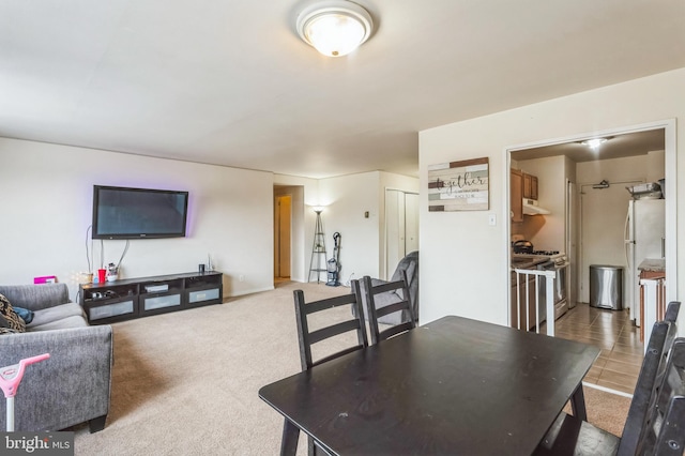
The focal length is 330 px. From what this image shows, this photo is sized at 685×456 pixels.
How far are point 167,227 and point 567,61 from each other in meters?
5.24

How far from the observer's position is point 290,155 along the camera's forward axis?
16.6 ft

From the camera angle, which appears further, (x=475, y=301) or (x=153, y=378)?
(x=475, y=301)

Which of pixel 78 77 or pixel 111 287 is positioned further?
pixel 111 287

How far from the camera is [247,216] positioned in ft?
20.3

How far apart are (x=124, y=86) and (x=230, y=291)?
410 centimetres

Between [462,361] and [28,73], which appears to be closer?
[462,361]

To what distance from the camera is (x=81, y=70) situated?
2.28 metres

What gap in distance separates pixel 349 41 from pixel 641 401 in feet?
6.24

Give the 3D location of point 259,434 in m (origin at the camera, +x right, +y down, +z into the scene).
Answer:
(-0.50, 1.25, 1.99)

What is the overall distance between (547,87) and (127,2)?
284 centimetres

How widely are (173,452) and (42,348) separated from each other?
942 mm

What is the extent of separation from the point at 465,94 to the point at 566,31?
3.00 feet

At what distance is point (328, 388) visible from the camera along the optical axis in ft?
3.81

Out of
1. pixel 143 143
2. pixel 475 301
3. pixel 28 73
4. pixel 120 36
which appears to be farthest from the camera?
pixel 143 143

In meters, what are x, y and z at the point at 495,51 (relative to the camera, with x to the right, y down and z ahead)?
(0.95, -1.10, 2.05)

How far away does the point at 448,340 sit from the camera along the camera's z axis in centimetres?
163

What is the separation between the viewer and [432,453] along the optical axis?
83 centimetres

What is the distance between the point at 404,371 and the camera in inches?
50.9

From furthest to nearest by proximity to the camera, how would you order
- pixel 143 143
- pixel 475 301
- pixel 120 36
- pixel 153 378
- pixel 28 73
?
1. pixel 143 143
2. pixel 475 301
3. pixel 153 378
4. pixel 28 73
5. pixel 120 36

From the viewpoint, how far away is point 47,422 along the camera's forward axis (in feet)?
6.11

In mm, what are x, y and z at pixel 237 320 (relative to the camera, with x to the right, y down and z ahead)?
(-1424, 1250, 4438)

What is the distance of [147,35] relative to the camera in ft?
6.16
